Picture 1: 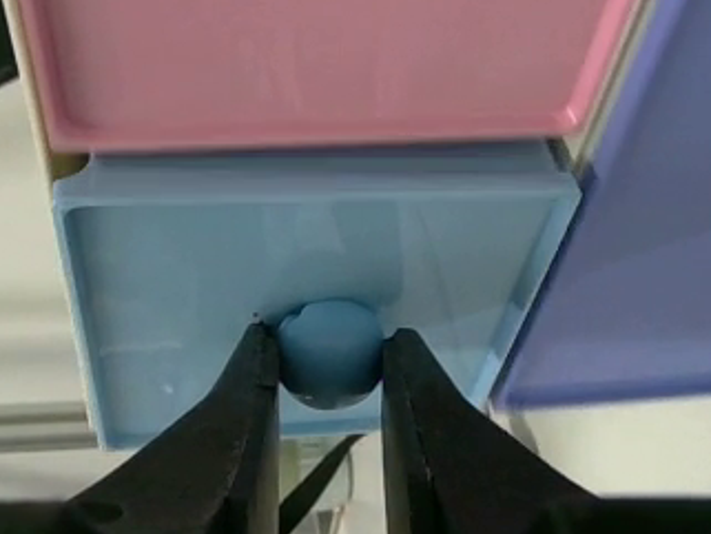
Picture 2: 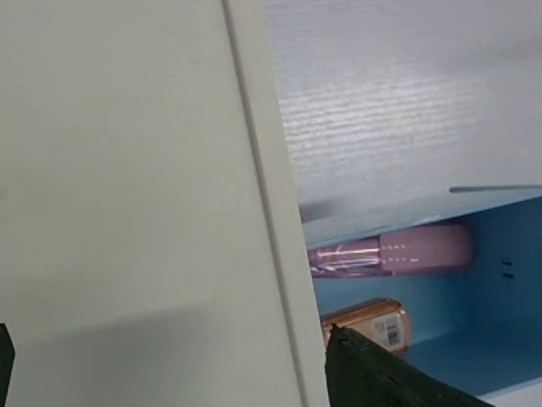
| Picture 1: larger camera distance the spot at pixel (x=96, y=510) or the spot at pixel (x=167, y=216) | the spot at pixel (x=167, y=216) |
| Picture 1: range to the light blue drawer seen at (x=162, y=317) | 140 millimetres |
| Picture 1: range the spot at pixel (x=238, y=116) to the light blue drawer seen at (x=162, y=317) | 41 millimetres |
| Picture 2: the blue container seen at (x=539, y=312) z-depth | 274 millimetres |
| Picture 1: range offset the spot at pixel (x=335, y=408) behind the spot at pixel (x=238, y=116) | 37 millimetres |
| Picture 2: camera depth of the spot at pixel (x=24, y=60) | 179 millimetres |
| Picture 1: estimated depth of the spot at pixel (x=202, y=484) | 83 millimetres |
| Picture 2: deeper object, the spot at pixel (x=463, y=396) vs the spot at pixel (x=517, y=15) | the spot at pixel (x=517, y=15) |
